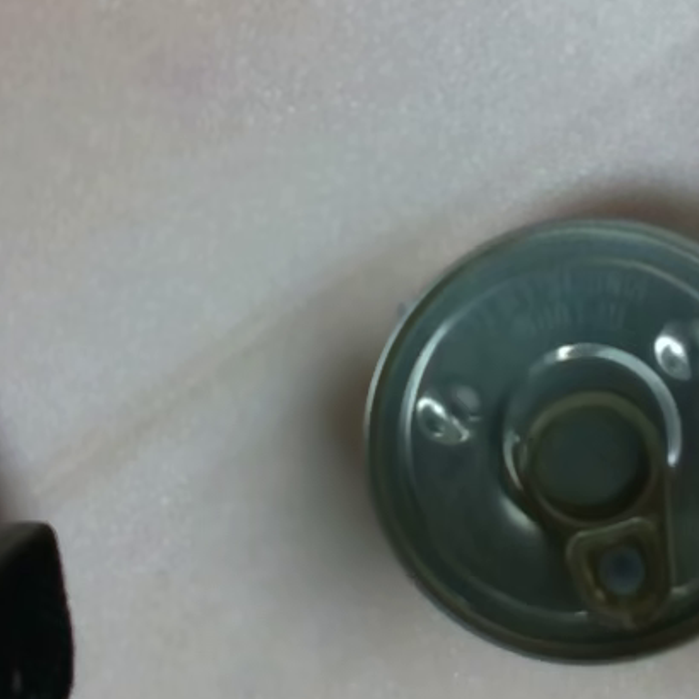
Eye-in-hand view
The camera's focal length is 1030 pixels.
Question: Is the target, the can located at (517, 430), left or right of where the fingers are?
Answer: right

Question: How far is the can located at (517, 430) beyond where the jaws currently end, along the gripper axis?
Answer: 4.6 centimeters

